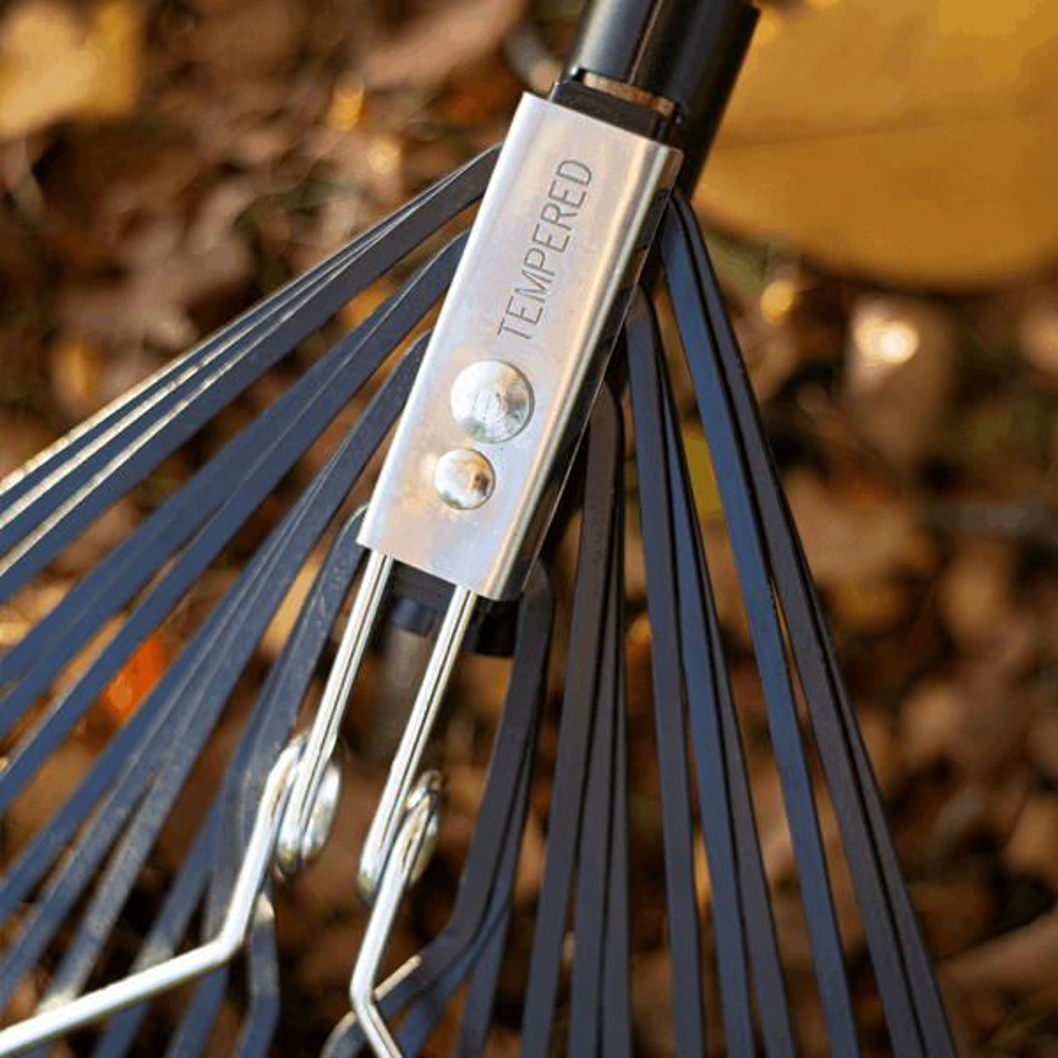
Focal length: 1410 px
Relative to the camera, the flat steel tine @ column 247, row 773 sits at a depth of 0.280 meters.
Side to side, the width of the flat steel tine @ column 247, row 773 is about 0.007 meters.
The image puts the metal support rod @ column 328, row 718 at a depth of 0.264 meters.
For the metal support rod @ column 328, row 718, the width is 0.004 meters.
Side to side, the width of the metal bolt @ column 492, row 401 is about 0.015 meters.
